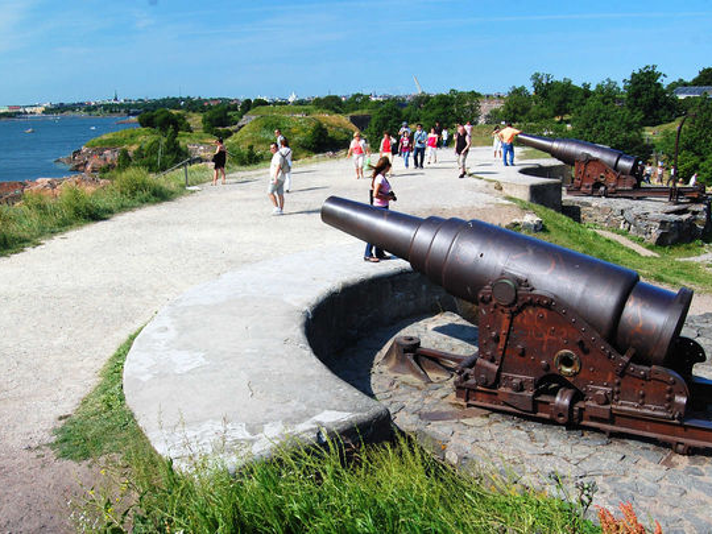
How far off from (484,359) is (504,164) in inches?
557

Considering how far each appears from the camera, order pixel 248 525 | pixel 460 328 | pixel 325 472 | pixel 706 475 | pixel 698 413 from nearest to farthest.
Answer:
1. pixel 248 525
2. pixel 325 472
3. pixel 706 475
4. pixel 698 413
5. pixel 460 328

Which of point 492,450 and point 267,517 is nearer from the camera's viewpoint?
point 267,517

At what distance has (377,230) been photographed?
4.88 metres

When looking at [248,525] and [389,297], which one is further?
[389,297]

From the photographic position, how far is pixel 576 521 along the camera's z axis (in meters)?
2.47

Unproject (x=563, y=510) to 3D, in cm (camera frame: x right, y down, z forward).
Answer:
(81, 96, 255)

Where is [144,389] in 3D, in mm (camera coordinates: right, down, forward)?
(-1231, 713, 3729)

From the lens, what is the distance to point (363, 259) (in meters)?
6.73

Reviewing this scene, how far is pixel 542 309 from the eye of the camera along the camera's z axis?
3.71 metres

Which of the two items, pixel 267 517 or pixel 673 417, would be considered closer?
pixel 267 517

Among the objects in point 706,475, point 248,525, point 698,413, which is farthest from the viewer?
point 698,413

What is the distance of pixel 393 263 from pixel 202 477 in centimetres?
408

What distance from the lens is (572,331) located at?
3634 millimetres

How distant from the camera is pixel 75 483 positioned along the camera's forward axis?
3157 millimetres

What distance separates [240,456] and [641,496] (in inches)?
81.0

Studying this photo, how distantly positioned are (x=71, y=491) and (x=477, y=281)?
100 inches

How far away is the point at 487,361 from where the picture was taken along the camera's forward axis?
157 inches

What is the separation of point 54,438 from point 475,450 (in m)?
2.43

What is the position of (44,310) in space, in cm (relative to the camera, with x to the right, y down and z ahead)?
(-294, 41, 603)

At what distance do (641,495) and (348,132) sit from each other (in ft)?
181

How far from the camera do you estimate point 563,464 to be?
365cm

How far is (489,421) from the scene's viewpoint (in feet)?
13.7
